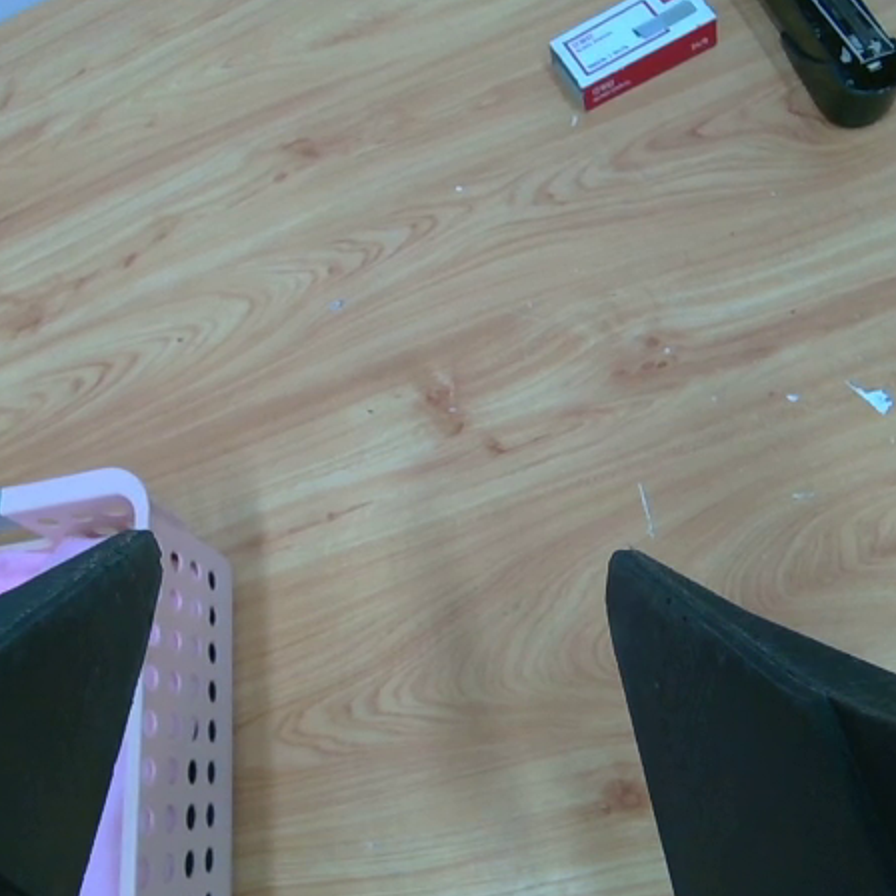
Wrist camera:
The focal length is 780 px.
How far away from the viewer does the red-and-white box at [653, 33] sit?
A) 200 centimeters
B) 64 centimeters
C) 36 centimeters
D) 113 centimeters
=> C
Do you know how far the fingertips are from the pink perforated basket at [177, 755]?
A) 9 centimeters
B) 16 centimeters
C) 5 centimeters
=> B
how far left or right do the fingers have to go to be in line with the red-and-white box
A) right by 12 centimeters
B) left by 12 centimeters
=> A
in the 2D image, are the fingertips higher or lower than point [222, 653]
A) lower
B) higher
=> B
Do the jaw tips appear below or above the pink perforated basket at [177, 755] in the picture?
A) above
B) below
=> A
